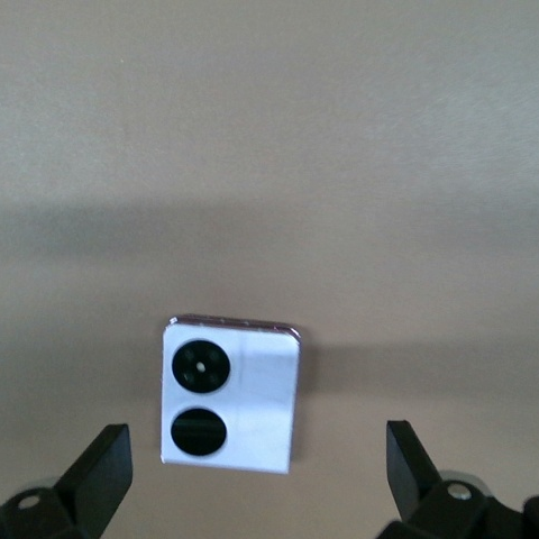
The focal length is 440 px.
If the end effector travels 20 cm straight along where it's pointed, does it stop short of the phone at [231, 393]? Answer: no
